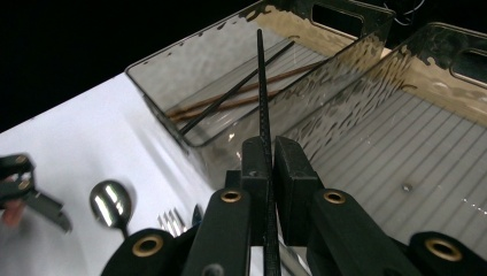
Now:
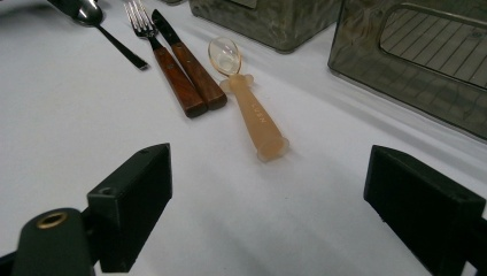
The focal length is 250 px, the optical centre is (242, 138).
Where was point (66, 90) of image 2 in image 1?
out of view
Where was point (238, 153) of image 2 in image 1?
out of view
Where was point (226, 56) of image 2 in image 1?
out of view
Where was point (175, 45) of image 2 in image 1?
out of view
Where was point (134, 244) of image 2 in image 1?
on the gripper
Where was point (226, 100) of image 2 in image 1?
out of view
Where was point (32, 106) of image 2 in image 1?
out of view
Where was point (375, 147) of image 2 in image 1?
on the gripper
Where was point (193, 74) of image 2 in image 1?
out of view
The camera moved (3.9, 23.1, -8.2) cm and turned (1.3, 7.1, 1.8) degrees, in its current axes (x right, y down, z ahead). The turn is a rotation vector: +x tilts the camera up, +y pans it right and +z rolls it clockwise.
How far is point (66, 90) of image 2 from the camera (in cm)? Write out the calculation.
Same point in image 1: out of view, so can't triangulate
Depth ≈ 22.3 cm
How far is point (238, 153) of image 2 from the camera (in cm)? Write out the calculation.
Same point in image 1: out of view, so can't triangulate
Depth ≈ 16.3 cm
